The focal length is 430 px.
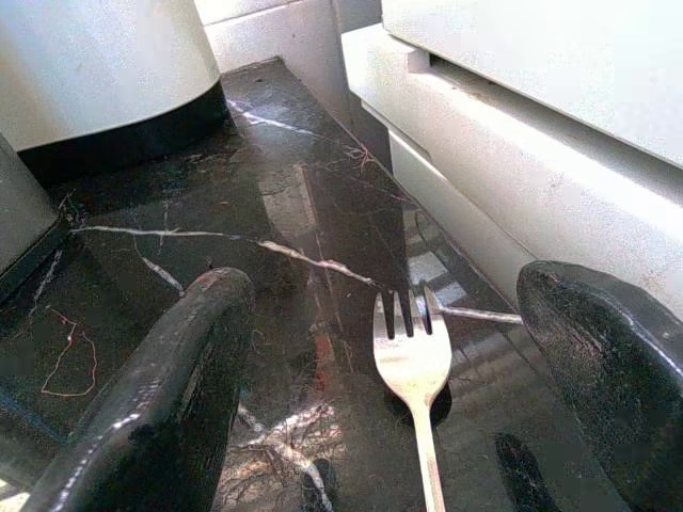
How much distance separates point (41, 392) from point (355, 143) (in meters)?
0.215

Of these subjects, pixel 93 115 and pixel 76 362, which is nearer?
pixel 76 362

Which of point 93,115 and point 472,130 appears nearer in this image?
point 472,130

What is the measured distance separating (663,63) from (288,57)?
0.413m

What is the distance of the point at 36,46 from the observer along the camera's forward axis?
0.856 ft

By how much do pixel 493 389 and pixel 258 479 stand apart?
7.8 centimetres

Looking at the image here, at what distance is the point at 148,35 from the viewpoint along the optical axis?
0.286 metres

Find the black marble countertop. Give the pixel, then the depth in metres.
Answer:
[267, 212], 0.237 metres

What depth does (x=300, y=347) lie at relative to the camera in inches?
6.35

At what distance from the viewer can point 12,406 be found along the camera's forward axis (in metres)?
0.163

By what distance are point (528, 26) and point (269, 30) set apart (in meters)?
0.352

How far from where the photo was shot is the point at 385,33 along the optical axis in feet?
1.032

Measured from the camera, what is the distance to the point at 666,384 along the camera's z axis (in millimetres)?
61

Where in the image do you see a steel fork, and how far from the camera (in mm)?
(411, 368), 135 mm

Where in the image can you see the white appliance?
(513, 182)

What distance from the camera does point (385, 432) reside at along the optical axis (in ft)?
0.428

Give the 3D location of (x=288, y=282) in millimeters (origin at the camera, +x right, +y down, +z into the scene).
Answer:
(-23, 14, 190)

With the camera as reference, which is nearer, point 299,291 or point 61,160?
point 299,291

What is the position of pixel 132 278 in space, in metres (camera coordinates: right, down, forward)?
(-0.103, 0.014, 0.212)

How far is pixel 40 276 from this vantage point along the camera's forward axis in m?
0.227
